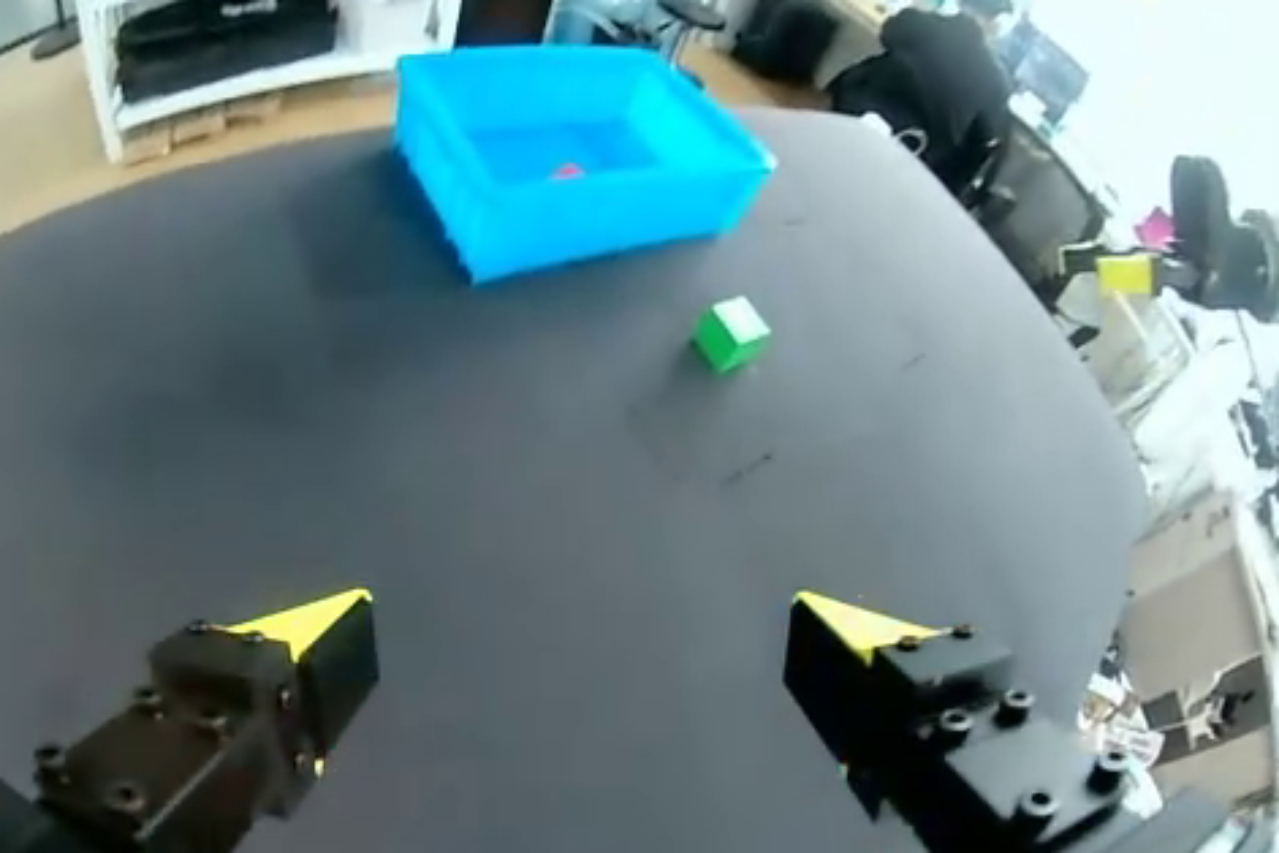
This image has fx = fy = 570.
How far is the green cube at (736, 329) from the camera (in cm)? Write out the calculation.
Physical span ≈ 4.5 cm
Edges: (698, 355), (759, 314)
Span in the image = √((759 − 698)² + (355 − 314)²) = 73 px
Depth = focal length × physical span / span in the image = 570 × 4.5 / 73 = 35.1 cm
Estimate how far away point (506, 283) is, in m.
0.33
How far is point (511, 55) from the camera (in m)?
0.36
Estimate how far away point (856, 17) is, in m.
1.81
